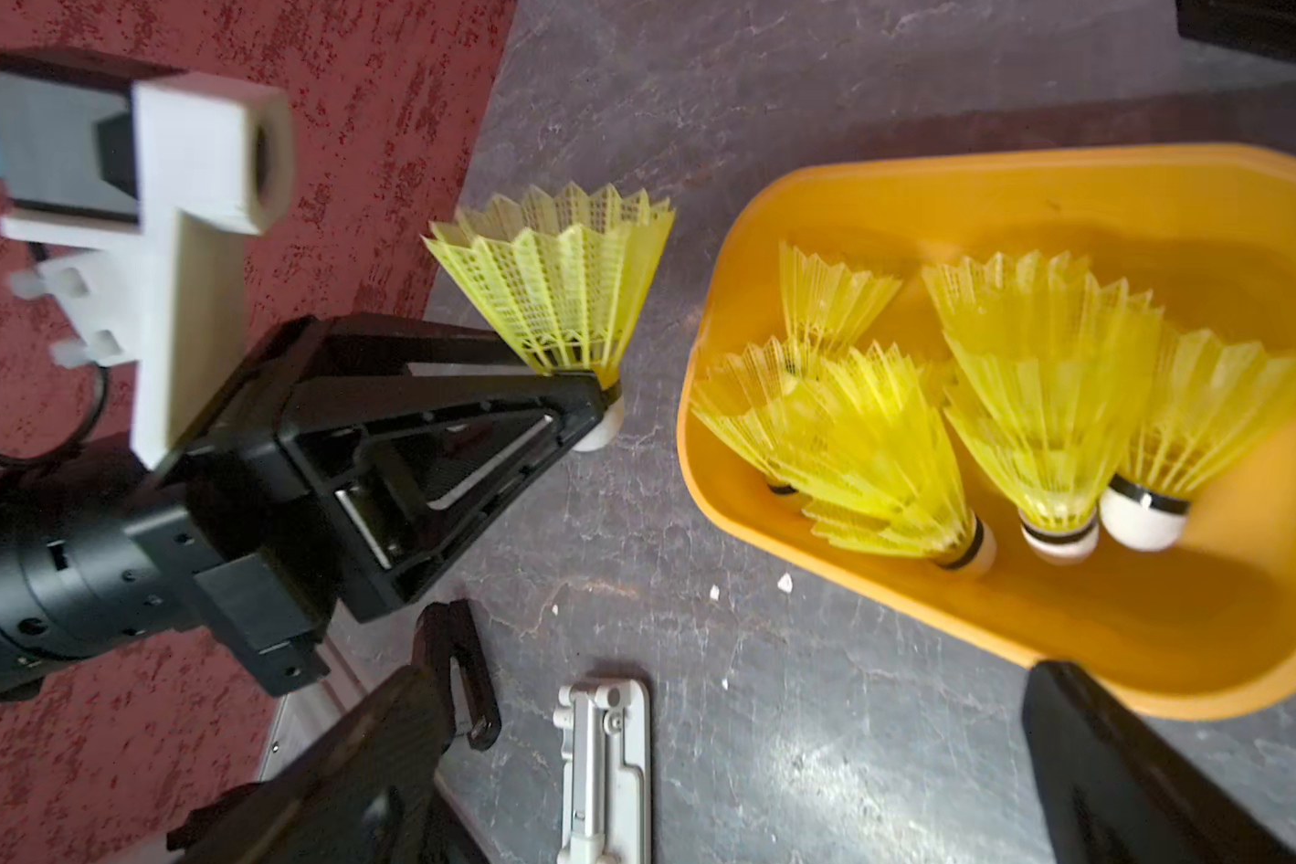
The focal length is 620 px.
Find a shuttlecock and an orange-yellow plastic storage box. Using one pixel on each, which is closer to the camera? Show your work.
Shuttlecock: pixel (549, 260), depth ≈ 17.0 cm
Orange-yellow plastic storage box: pixel (1212, 626), depth ≈ 21.2 cm
Depths: 17.0 < 21.2
Closer to the camera: shuttlecock
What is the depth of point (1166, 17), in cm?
27.3
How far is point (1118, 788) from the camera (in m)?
0.073
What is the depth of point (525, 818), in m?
0.406
